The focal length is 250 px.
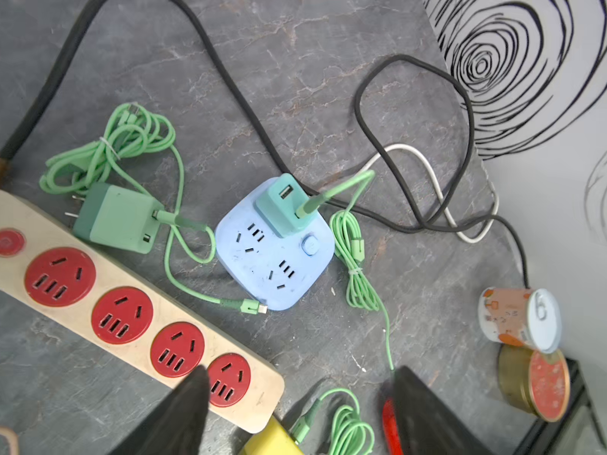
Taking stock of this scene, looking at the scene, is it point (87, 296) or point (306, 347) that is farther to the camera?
point (306, 347)

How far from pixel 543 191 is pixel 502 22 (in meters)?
0.257

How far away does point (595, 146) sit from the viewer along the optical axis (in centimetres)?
35.7

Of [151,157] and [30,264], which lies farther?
[151,157]

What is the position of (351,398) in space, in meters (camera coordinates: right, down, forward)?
(0.052, 0.174, 0.274)

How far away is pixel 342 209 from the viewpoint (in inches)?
11.84

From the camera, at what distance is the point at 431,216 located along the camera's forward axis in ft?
1.187

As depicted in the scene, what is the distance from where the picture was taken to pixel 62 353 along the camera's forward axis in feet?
0.604

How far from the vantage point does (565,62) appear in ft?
1.170

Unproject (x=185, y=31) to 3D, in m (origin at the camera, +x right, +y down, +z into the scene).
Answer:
(-0.118, -0.184, 0.256)

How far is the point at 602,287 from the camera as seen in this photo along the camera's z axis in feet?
1.294

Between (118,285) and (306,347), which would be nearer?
(118,285)

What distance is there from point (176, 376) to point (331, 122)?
0.943ft

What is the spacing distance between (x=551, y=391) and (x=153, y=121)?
57.4 cm

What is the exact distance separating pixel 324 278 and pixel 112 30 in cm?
29.8

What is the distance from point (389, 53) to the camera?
37.3cm

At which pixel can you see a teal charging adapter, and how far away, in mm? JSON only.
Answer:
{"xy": [285, 206], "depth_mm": 190}

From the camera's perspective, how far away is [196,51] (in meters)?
0.257
